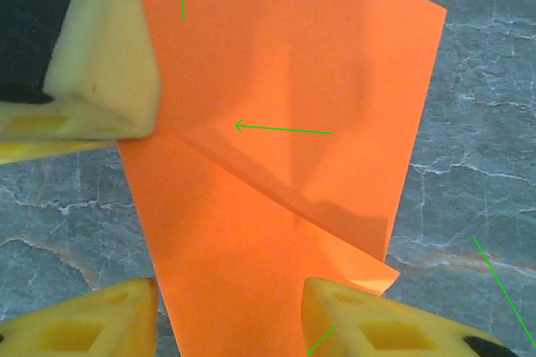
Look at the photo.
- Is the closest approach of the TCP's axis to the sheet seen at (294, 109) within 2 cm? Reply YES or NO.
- NO
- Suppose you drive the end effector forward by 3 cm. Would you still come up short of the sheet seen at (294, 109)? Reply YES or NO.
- YES
